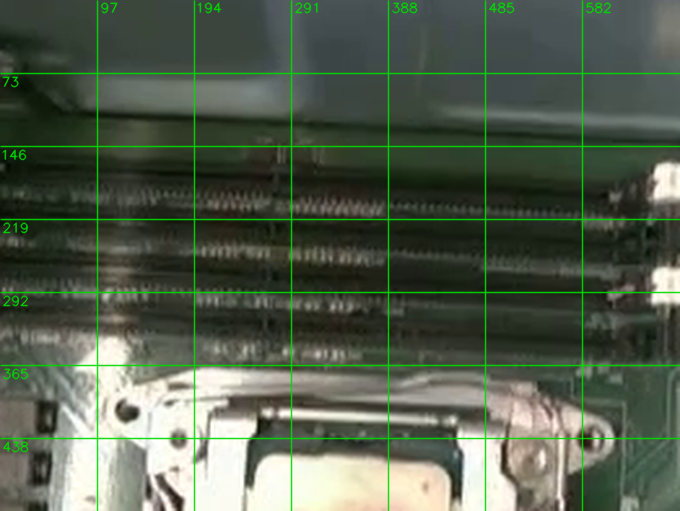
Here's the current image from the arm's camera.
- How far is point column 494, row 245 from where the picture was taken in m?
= 0.212
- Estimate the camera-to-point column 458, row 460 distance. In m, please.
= 0.201
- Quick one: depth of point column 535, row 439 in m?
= 0.201
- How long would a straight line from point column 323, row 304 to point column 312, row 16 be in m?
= 0.061
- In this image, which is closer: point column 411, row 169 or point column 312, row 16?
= point column 312, row 16
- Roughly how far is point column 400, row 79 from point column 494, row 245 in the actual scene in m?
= 0.039
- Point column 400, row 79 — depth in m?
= 0.200
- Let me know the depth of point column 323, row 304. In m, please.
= 0.212
